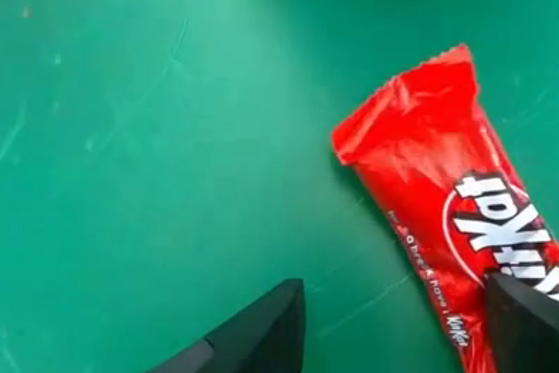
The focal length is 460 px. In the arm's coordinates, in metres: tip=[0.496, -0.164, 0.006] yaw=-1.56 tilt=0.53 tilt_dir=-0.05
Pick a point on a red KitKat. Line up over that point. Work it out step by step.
Red KitKat: at (471, 243)
Going straight down, the gripper lands at: (392, 305)
Error right in the picture ≈ 0.016 m
Error up in the picture ≈ 0.014 m
Picture right, in the arm's axes = (cos(yaw), sin(yaw)) = (cos(-1.56), sin(-1.56)) = (0.011, -1.000)
Picture up, in the arm's axes = (-sin(yaw), cos(yaw)) = (1.000, 0.011)
Move = error right * picture right + error up * picture up = 0.016 * (0.011, -1.000) + 0.014 * (1.000, 0.011) = (0.014, -0.016) m
Target = tip + move = (0.496, -0.164) + (0.014, -0.016) = (0.510, -0.180) m
Distance to move = sqrt(0.014^2 + (-0.016)^2) = 0.021 m
Already lined up (within 0.02 m)? 0.021 >= 0.02, so no
